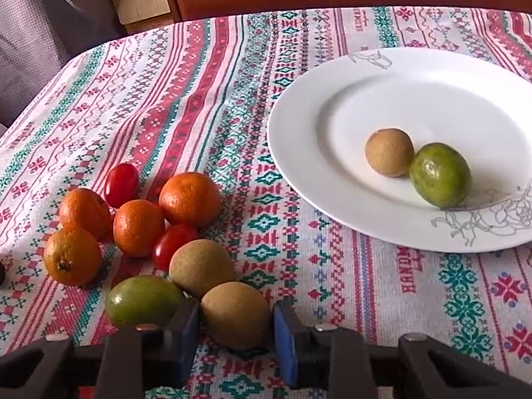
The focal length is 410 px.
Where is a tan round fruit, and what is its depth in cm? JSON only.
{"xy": [234, 308], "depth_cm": 13.8}
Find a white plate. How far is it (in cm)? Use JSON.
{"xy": [520, 146], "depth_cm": 20.8}
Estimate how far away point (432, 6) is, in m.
0.352
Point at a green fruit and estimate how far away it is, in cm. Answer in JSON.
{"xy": [440, 174], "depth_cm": 17.5}
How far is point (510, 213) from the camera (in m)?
0.168
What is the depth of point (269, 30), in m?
0.383
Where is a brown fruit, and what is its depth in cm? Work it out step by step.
Pixel: (72, 254)
Edges: (73, 227), (73, 286)
Apparent size = 286 - 227 = 59 px
True size ~ 3.0 cm
Distance from the camera = focal length * true size / apparent size = 410 * 3.0 / 59 = 20.8 cm
